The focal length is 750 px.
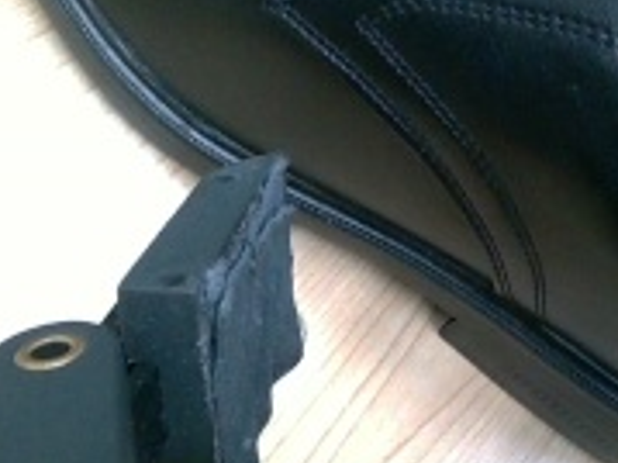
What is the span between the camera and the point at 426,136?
14.0cm

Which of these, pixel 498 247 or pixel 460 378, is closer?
pixel 498 247

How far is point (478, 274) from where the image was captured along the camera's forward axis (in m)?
0.16

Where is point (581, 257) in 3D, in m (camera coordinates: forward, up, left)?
(0.132, -0.005, -0.050)

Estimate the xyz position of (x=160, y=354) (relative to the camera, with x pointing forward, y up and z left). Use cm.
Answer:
(7.4, -1.1, 1.4)

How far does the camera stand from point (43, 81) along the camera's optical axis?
0.19m

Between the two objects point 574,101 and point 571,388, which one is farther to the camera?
point 571,388

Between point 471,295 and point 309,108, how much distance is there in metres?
0.06

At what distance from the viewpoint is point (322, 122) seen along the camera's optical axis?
15.6cm

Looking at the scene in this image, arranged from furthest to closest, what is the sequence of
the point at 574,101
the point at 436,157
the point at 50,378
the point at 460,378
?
the point at 460,378, the point at 436,157, the point at 574,101, the point at 50,378

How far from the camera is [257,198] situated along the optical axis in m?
0.09

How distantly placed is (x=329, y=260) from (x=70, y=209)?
0.202ft

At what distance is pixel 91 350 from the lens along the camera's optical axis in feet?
0.23

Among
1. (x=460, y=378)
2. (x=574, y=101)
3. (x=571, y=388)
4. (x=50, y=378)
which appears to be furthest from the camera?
(x=460, y=378)

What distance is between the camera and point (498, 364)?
0.18m

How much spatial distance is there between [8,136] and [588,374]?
144mm

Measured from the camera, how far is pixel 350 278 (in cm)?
19.1

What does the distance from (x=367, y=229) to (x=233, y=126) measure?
0.127 ft

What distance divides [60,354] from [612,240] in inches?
3.58

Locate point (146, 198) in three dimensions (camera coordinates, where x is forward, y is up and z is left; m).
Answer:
(0.186, 0.008, 0.038)

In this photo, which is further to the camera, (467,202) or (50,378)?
(467,202)

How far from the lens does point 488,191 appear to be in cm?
13.7

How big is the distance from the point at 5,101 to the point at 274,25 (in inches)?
2.92
